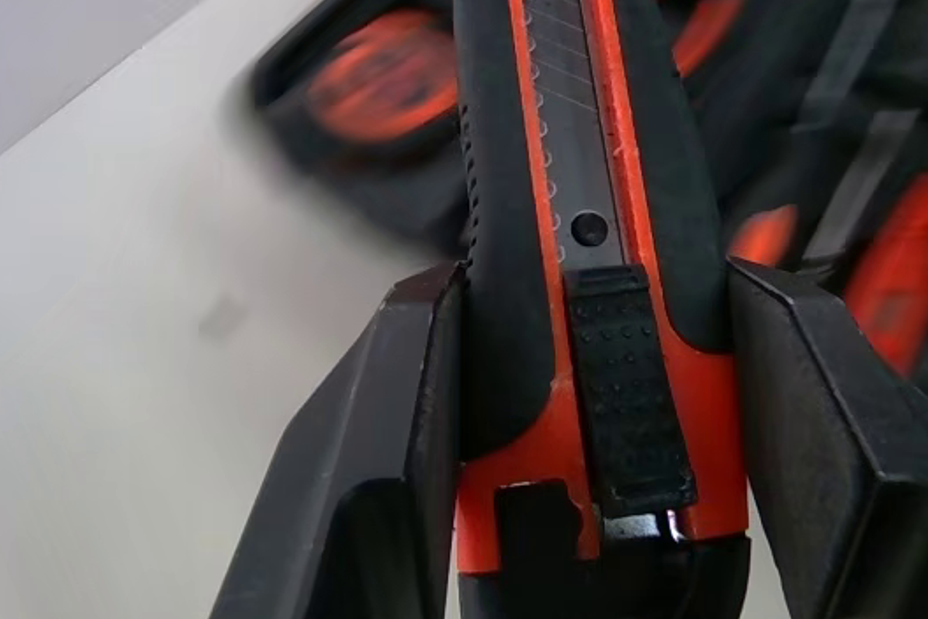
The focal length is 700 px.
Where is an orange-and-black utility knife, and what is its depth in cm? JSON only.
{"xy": [603, 487], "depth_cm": 8.2}
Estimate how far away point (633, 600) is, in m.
0.081
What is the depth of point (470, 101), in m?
0.106
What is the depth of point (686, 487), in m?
0.082
